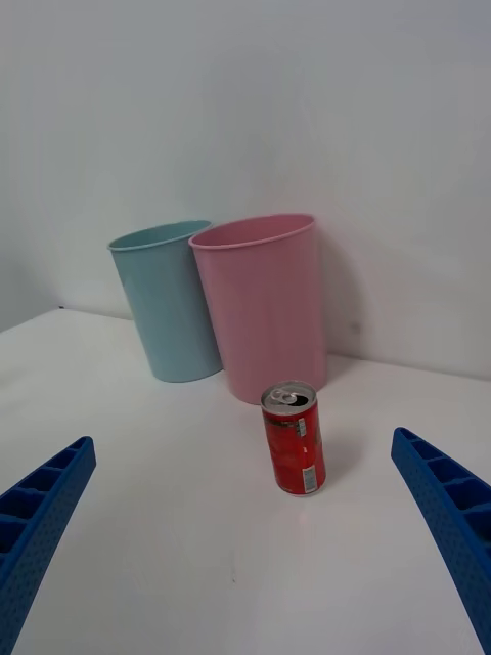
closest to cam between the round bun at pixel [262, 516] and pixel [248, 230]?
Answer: No round bun in this image.
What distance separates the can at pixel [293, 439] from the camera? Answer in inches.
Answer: 14in.
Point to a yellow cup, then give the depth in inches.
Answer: No yellow cup in this image.
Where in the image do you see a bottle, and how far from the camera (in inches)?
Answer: Not in view.
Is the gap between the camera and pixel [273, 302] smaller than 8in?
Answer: No.
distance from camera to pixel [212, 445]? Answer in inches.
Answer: 19in.
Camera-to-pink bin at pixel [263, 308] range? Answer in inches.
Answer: 19in.
